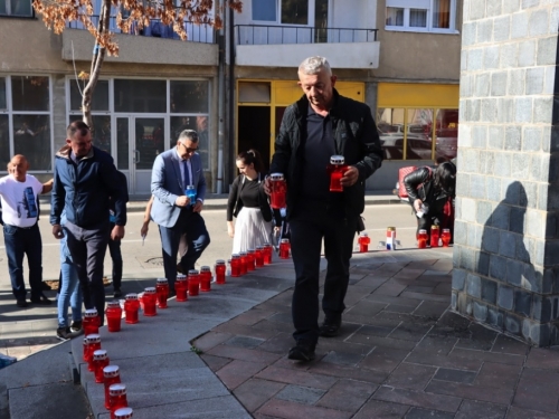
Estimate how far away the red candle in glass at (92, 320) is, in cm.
526.6
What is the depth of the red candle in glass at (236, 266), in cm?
709.4
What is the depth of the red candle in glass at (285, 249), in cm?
815.6
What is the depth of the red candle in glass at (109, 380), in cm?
401.6
